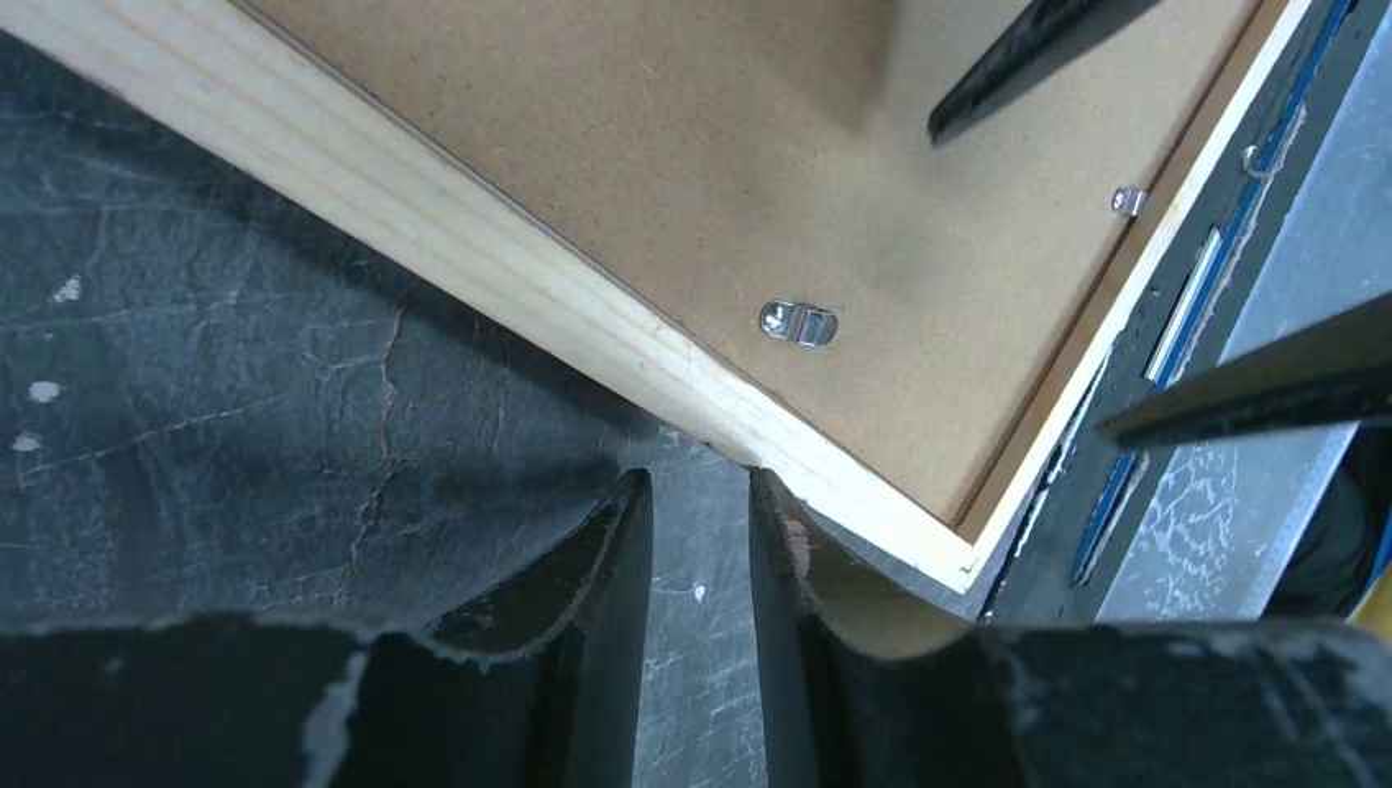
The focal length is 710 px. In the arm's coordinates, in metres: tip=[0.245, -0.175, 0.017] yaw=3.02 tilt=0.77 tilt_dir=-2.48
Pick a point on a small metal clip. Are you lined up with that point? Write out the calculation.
Small metal clip: pixel (800, 324)
Spot straight below the gripper: (666, 462)
Error right in the image ≈ 0.027 m
Error up in the image ≈ 0.030 m
Image right, in the arm's axes = (cos(yaw), sin(yaw)) = (cos(3.02), sin(3.02)) = (-0.993, 0.121)
Image up, in the arm's axes = (-sin(yaw), cos(yaw)) = (-0.121, -0.993)
Move = error right × image right + error up × image up = 0.027 × (-0.993, 0.121) + 0.030 × (-0.121, -0.993) = (-0.030, -0.027) m
New position = tip + move = (0.245, -0.175) + (-0.030, -0.027) = (0.215, -0.202) m
Length of the move = √((-0.030)² + (-0.027)²) = 0.040 m
Lined up (within 0.02 m)? 0.040 ≥ 0.02, so no
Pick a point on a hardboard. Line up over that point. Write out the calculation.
Hardboard: pixel (698, 130)
Spot straight below the gripper: (666, 462)
Error right in the image ≈ 0.000 m
Error up in the image ≈ 0.071 m
Image right, in the arm's axes = (cos(yaw), sin(yaw)) = (cos(3.02), sin(3.02)) = (-0.993, 0.121)
Image up, in the arm's axes = (-sin(yaw), cos(yaw)) = (-0.121, -0.993)
Move = error right × image right + error up × image up = 0.000 × (-0.993, 0.121) + 0.071 × (-0.121, -0.993) = (-0.009, -0.071) m
New position = tip + move = (0.245, -0.175) + (-0.009, -0.071) = (0.236, -0.246) m
Length of the move = √((-0.009)² + (-0.071)²) = 0.072 m
Already lined up (within 0.02 m)? 0.072 ≥ 0.02, so no
